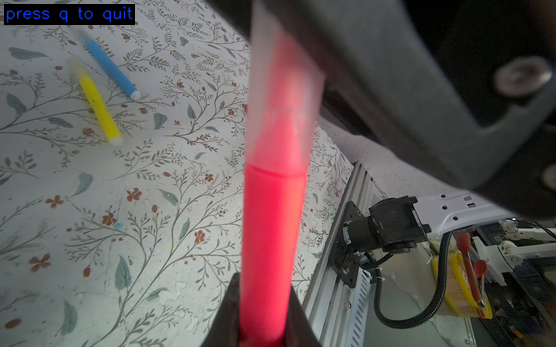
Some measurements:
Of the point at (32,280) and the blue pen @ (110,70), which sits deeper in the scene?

the blue pen @ (110,70)

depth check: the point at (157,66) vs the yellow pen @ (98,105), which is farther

the point at (157,66)

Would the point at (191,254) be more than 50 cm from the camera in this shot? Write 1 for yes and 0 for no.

0

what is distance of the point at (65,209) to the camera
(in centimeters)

20.2 cm

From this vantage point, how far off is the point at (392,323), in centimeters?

31.8 cm

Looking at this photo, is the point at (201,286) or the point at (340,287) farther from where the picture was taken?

the point at (340,287)

